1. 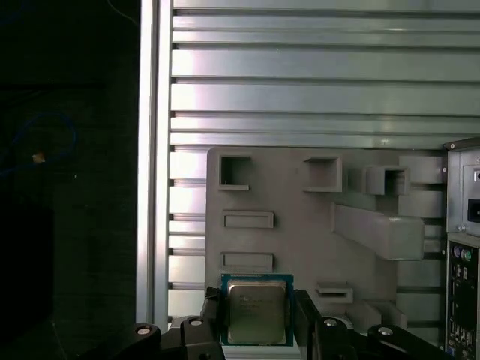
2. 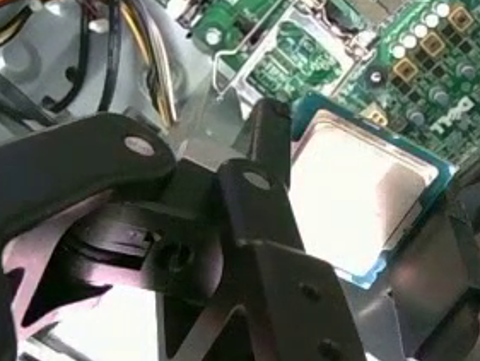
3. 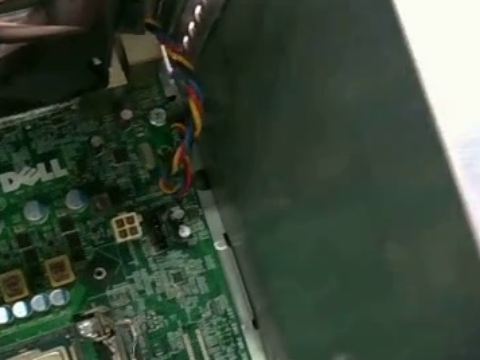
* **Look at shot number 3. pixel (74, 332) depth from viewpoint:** 0.20m.
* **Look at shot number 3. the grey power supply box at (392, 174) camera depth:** 0.11m.
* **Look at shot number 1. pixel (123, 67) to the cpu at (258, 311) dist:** 1.28m.
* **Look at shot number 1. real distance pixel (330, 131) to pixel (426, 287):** 0.21m.
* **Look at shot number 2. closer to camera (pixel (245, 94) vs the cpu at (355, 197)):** The cpu at (355, 197).
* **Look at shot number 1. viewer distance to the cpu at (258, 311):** 0.15m.
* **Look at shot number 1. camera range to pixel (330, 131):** 0.34m.
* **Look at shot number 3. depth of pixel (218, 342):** 0.22m.
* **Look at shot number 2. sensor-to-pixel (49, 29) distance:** 0.37m.
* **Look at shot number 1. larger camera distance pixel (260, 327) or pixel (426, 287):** Pixel (426, 287).
